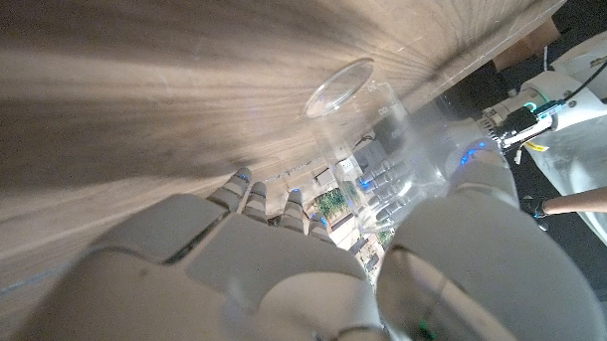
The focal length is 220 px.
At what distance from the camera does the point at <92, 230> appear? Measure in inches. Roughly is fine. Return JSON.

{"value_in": 6}

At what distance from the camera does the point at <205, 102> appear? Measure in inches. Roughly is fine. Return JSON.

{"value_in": 4}

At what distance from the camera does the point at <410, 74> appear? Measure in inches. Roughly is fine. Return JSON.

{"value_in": 10}

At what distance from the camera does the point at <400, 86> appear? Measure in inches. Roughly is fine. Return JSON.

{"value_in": 11}

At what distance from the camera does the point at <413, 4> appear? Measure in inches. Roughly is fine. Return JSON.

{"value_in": 5}

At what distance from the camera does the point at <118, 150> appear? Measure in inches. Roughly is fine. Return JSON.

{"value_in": 4}

